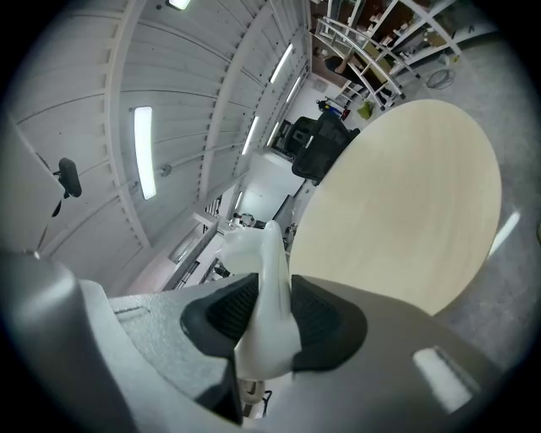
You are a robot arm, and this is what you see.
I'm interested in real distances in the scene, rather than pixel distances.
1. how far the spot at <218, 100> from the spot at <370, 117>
about 2.85 metres
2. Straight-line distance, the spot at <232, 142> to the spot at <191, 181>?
about 1.51 metres
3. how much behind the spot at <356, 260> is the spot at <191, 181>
about 2.11 metres
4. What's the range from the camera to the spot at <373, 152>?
about 0.40 metres
